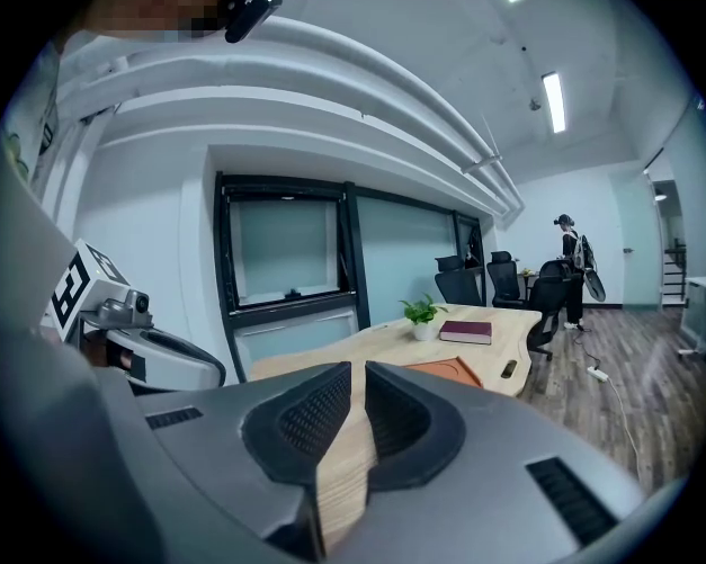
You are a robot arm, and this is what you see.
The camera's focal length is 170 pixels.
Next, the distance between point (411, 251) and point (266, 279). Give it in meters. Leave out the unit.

1.413

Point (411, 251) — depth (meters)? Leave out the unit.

1.743

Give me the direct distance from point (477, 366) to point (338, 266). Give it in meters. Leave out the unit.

1.170

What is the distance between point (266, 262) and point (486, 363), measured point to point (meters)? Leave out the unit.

1.336

